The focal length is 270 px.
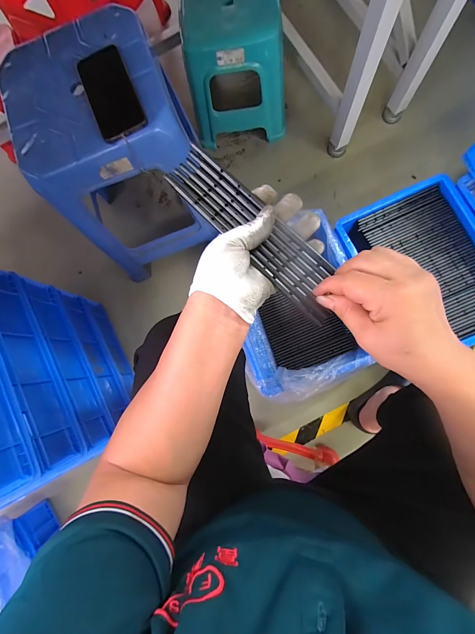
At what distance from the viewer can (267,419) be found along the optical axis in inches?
29.20

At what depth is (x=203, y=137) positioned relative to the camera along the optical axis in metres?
0.86

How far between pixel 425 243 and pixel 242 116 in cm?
61.4

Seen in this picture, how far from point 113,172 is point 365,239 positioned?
60.5 centimetres

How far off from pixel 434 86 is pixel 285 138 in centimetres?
41.6

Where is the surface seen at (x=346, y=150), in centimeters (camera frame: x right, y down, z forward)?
(33.6, -51.4, 84.6)

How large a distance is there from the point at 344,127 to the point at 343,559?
2.950 feet

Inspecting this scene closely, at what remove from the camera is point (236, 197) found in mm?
287

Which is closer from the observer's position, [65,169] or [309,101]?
[65,169]

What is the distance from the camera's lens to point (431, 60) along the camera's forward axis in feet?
2.25

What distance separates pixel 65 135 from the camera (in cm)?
44.9

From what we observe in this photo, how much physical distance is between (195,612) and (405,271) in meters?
0.27

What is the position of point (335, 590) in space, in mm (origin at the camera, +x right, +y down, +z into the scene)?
(64, 179, 180)

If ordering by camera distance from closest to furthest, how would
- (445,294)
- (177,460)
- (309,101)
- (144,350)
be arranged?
(177,460), (144,350), (445,294), (309,101)

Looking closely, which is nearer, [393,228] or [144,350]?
[144,350]

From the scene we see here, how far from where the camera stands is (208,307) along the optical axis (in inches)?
9.78

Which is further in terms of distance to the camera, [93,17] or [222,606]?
[93,17]

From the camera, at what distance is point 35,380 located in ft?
1.57

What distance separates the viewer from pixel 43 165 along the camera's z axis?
449 millimetres

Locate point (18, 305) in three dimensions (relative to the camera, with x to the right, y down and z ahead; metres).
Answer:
(-0.417, -0.021, 0.523)

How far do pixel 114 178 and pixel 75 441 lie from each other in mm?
477

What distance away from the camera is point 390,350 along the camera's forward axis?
0.728 ft

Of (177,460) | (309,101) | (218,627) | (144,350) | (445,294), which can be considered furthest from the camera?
(309,101)
